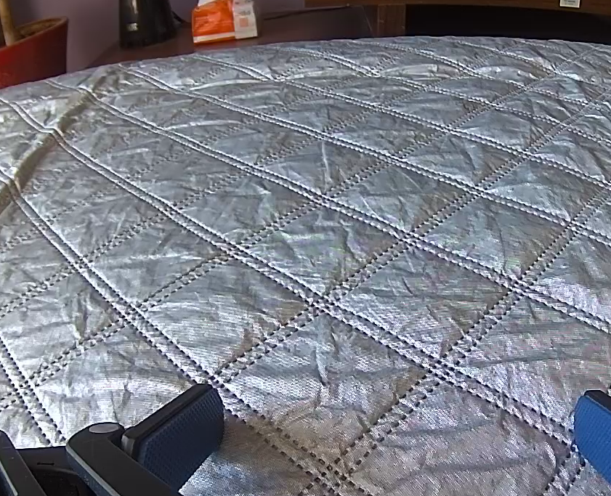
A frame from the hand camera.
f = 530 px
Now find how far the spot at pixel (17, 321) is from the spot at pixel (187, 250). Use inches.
3.2 inches
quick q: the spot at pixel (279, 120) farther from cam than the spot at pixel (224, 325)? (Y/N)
Y
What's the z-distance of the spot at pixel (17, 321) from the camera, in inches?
7.9 inches
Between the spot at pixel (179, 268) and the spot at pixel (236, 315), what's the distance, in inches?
1.6 inches
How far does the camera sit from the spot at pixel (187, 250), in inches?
9.0 inches
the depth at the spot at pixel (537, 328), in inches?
6.8 inches
